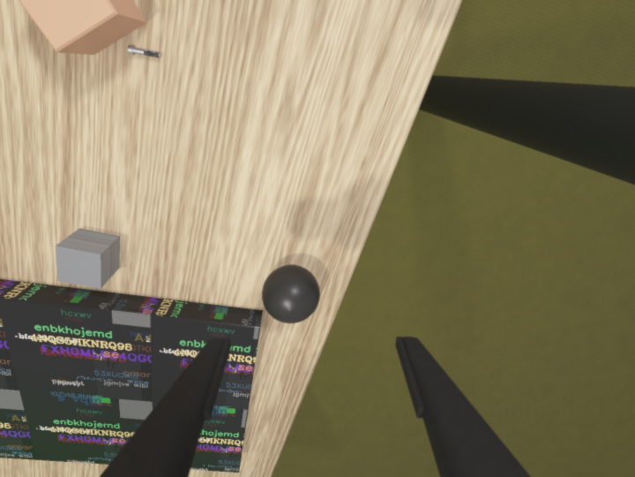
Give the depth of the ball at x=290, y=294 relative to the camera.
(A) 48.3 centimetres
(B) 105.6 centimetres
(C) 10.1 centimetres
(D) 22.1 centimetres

D

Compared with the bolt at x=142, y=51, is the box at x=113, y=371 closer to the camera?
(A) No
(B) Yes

A

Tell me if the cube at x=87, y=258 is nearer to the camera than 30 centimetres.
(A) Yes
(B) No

A

